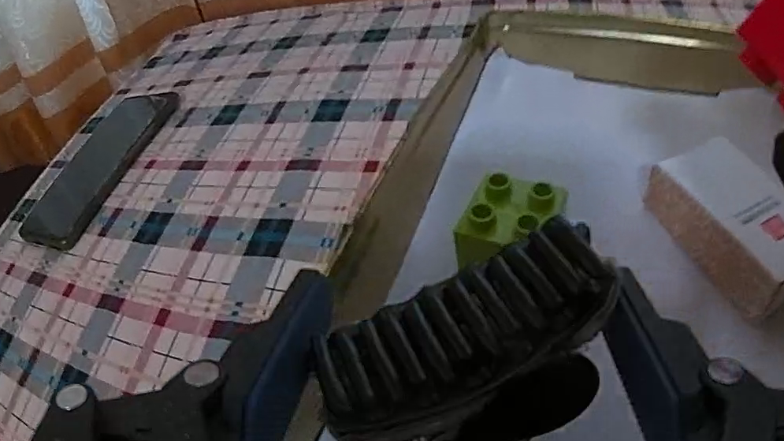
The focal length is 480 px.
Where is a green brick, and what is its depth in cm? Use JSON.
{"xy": [505, 209], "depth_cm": 16.2}
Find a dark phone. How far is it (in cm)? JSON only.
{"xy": [80, 187], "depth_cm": 25.7}
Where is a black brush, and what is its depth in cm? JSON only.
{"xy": [408, 376], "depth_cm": 8.6}
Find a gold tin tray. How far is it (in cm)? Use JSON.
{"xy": [605, 48], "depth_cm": 27.4}
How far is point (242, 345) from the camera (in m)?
0.08
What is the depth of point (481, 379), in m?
0.09
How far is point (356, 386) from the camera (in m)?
0.09
